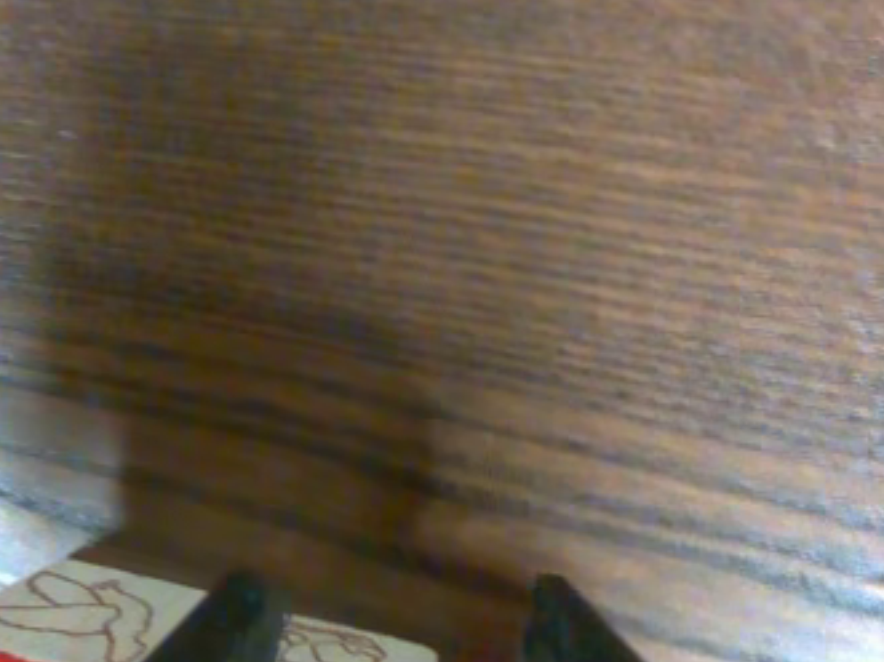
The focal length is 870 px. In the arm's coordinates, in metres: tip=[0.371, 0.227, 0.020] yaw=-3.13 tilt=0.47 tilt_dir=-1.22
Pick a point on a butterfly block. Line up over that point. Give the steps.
Butterfly block: at (28, 660)
Spot straight below the gripper: (424, 547)
Offset right in the picture: about -0.043 m
Offset up in the picture: about -0.008 m
Picture right, in the arm's axes = (cos(yaw), sin(yaw)) = (cos(-3.13), sin(-3.13)) = (-1.000, -0.012)
Picture up, in the arm's axes = (-sin(yaw), cos(yaw)) = (0.012, -1.000)
Move = offset right * picture right + offset up * picture up = -0.043 * (-1.000, -0.012) + (-0.008) * (0.012, -1.000) = (0.043, 0.009) m
Goal = tip + move = (0.371, 0.227) + (0.043, 0.009) = (0.414, 0.236) m
Distance to move = sqrt(0.043^2 + 0.009^2) = 0.044 m
Lined up before moving (within 0.02 m)? 0.044 >= 0.02, so no
